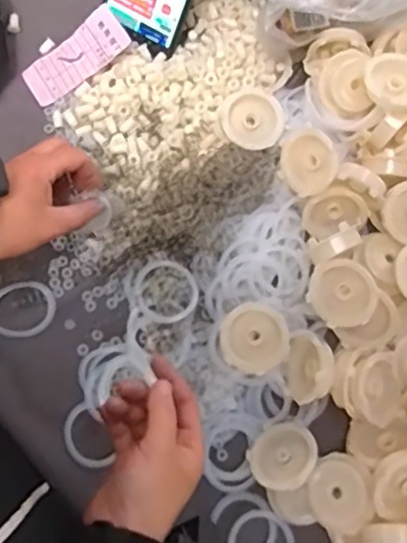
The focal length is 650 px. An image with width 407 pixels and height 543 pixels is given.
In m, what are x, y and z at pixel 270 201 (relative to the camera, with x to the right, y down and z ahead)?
(0.057, -0.060, 0.552)

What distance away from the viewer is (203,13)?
0.578m

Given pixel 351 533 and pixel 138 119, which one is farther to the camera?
pixel 138 119

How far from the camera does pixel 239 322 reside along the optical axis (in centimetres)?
54.1

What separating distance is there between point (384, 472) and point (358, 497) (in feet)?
0.115

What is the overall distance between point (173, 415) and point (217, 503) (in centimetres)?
15.5

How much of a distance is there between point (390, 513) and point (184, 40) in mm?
424

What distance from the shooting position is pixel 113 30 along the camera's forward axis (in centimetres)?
56.2

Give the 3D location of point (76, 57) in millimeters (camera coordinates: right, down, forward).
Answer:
(-117, -196, 576)

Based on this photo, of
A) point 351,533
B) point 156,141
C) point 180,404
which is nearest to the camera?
point 180,404

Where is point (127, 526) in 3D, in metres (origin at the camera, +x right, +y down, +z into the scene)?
(-0.045, 0.146, 0.405)

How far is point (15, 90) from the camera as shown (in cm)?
58.3

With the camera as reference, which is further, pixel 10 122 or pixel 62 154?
pixel 10 122

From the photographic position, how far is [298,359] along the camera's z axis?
55.2cm

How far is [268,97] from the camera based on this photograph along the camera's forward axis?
1.787 feet

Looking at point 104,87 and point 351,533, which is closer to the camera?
point 351,533

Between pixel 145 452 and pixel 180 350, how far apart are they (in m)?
0.146

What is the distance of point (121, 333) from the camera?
1.888ft

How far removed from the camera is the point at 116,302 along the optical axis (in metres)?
0.575

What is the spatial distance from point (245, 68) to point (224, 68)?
0.019 metres

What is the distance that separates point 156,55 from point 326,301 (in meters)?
0.264

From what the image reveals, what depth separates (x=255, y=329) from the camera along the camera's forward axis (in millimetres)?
540

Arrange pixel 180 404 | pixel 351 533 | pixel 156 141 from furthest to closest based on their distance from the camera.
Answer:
pixel 156 141, pixel 351 533, pixel 180 404
